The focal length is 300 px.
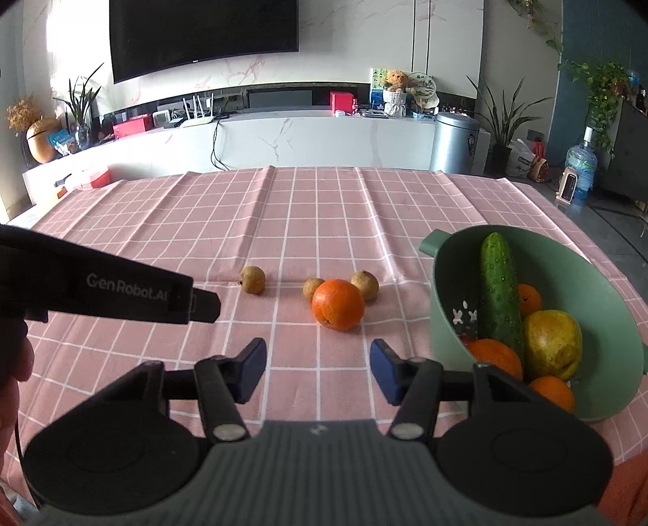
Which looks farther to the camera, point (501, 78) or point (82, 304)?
point (501, 78)

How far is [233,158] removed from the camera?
5.370ft

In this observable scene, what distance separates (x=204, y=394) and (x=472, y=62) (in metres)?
2.25

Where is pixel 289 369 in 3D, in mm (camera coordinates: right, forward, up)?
(-23, 228, -75)

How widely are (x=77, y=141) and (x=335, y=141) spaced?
1793 mm

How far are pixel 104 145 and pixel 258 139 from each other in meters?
1.06

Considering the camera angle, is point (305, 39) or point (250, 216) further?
point (305, 39)

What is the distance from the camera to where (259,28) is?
126.8 cm

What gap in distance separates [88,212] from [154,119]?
1625 mm

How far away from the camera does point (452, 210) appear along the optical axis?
440 millimetres

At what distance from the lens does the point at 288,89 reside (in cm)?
165.9

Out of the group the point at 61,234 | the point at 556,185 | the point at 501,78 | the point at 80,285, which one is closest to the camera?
the point at 80,285

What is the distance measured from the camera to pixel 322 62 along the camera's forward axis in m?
1.52

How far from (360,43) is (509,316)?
1.89 meters

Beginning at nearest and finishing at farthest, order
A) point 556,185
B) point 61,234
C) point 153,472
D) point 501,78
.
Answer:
point 153,472
point 61,234
point 501,78
point 556,185

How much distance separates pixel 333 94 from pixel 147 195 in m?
1.50

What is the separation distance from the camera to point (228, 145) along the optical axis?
158.7 centimetres

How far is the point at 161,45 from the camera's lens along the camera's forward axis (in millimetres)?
1246

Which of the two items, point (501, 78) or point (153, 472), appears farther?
point (501, 78)

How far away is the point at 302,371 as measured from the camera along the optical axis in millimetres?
226

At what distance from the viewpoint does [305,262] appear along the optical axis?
32.9 centimetres

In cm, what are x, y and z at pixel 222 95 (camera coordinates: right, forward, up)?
(-61.0, 160.4, 111.6)

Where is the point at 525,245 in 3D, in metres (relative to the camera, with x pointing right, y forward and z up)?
(0.197, 0.243, 0.026)
